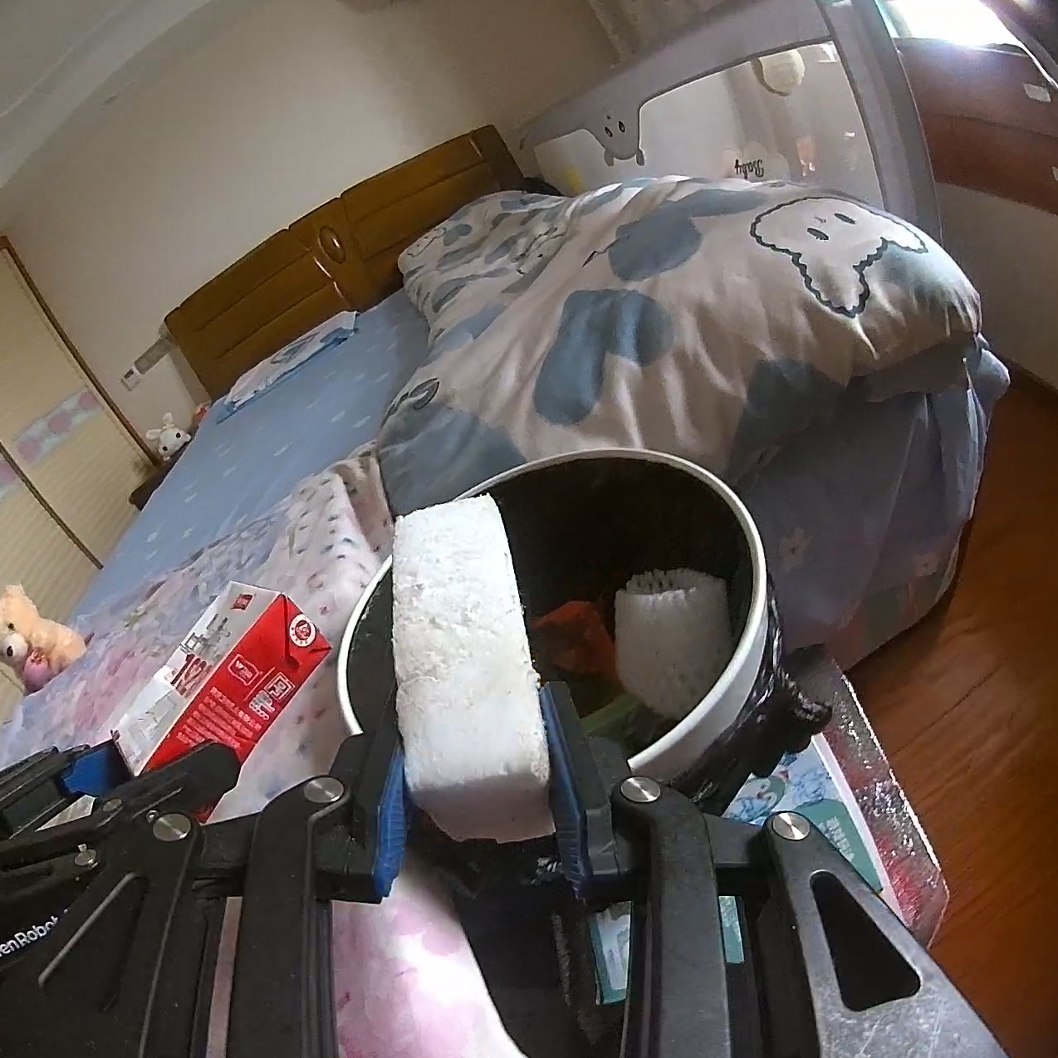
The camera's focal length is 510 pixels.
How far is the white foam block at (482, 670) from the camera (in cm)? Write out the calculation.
Real size ≈ 2.7 cm
Edge pixels: (398, 682), (530, 664)
Size in pixels = sqrt((530 - 398)^2 + (682 - 664)^2) = 133 px
Distance = focal length * real size / size in pixels = 510 * 2.7 / 133 = 10.4 cm
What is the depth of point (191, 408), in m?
2.277
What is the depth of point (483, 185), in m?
1.789
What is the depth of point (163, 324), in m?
2.001
